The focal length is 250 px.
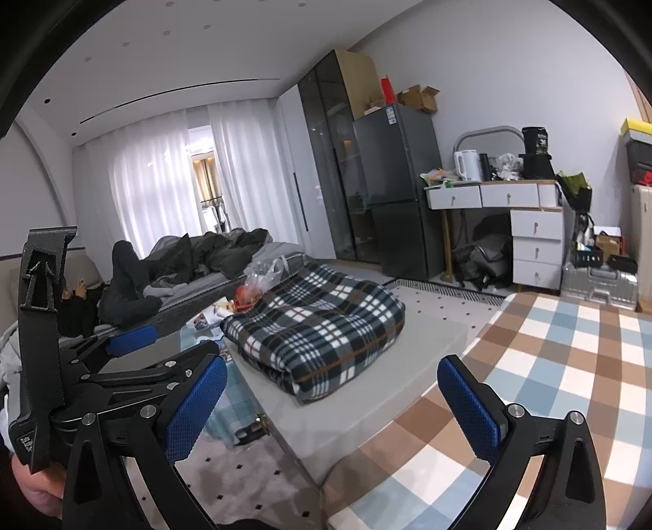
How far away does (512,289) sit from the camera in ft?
4.250

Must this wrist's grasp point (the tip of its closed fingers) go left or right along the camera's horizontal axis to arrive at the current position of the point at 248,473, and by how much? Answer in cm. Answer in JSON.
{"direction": "left", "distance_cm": 24.0}

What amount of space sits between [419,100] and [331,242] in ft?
5.647

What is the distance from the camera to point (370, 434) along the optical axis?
0.280 m

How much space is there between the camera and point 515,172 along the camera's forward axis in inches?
42.48

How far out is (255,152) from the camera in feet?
9.165

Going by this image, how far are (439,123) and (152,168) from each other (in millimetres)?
3063

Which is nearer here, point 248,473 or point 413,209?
point 248,473

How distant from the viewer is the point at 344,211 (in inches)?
94.05

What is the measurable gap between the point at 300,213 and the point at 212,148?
4.728 feet

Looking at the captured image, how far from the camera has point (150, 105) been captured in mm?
1745

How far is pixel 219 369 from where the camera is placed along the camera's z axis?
99 mm

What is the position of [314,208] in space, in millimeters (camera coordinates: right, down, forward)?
(-226, -809, 2781)

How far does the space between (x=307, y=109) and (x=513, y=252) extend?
7.824ft

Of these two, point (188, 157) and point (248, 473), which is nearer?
point (248, 473)

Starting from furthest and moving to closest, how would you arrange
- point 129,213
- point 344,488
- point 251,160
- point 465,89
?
point 251,160 → point 129,213 → point 465,89 → point 344,488

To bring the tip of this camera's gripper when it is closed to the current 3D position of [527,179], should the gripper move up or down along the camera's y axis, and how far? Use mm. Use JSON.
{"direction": "up", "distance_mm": 575}

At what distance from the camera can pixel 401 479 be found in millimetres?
205

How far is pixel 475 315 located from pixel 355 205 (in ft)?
4.760

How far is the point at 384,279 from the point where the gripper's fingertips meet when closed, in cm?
196.8

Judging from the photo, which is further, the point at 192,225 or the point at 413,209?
the point at 192,225

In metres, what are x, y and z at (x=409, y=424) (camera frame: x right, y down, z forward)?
(0.099, 0.189, 0.282)

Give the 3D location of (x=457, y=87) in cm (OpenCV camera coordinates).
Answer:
(92.4, -144.6, 131.1)

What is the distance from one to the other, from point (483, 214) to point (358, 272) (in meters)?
1.205

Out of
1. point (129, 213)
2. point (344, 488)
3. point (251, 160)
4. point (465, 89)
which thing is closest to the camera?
point (344, 488)

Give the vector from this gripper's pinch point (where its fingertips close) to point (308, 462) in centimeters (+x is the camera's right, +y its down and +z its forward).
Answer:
(-3.1, 17.8, 10.9)

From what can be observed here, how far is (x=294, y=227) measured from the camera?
3185 millimetres
